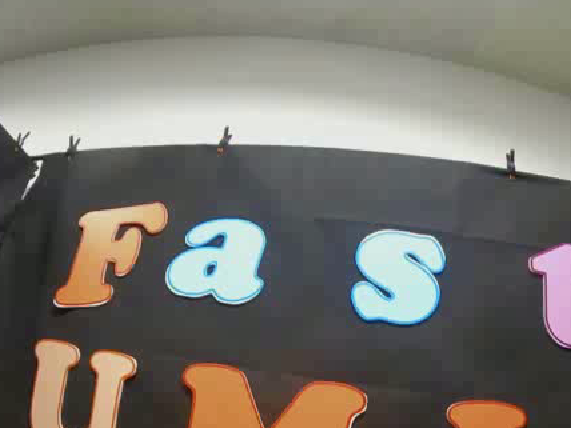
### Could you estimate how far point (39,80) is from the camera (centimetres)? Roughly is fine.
261 cm

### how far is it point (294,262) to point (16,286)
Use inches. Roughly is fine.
32 in

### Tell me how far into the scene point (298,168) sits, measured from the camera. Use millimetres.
1202 mm

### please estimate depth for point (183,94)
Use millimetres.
2296 mm

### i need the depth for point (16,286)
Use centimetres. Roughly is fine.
110 cm

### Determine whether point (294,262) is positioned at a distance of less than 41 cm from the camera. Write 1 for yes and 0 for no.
0

